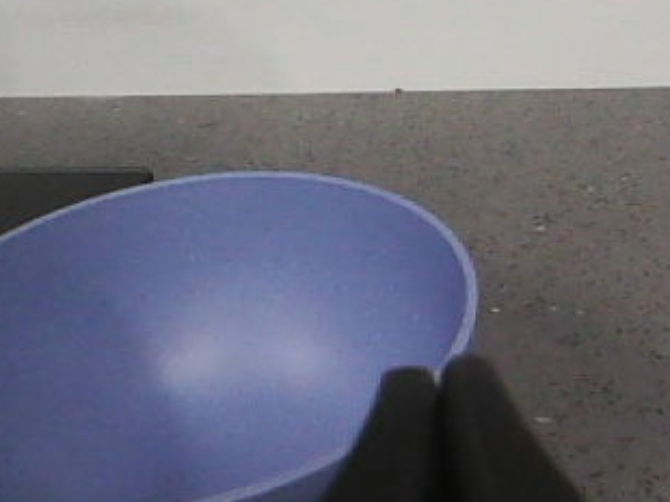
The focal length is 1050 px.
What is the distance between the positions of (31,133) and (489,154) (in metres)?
0.241

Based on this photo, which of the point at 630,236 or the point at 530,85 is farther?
the point at 530,85

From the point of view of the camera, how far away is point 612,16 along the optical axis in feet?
1.781

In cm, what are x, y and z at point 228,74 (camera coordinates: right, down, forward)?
(-6.0, -9.9, 59.8)

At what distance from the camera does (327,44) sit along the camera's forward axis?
57.9cm

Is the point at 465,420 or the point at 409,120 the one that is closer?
the point at 465,420

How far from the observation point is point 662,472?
309 millimetres

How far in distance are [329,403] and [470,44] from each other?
293 mm

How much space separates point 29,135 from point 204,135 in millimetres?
93

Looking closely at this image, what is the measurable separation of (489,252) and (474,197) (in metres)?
0.046

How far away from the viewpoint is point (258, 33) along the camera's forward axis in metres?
0.582

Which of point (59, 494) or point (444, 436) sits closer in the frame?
point (444, 436)

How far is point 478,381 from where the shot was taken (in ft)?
0.352

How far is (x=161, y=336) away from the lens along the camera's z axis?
344 millimetres

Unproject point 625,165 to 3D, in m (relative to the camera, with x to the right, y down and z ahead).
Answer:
(0.132, -0.038, 0.472)

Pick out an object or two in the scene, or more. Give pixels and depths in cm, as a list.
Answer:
- light blue bowl [165,392]: 34.1 cm

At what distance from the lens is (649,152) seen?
481mm

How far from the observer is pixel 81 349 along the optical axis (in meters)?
0.331
